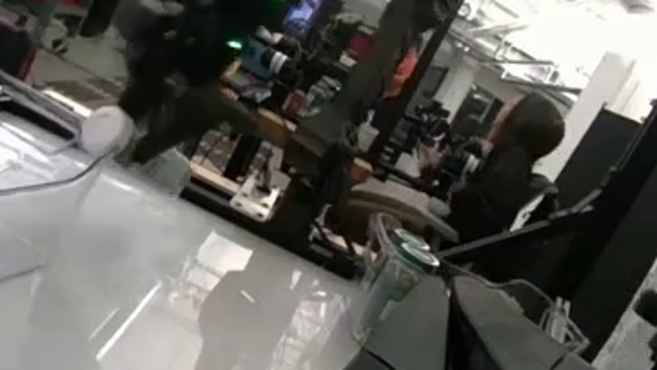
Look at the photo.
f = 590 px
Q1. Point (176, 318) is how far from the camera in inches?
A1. Along the camera's viewing axis, point (176, 318) is 19.8 inches out.

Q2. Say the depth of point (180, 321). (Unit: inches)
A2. The estimated depth of point (180, 321) from the camera is 19.8 inches.

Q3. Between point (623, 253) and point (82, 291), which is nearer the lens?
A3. Between point (82, 291) and point (623, 253), the one that comes first in depth is point (82, 291).

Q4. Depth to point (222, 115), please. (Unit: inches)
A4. Point (222, 115) has a depth from the camera of 22.6 inches.

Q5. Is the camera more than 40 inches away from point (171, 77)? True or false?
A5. False.

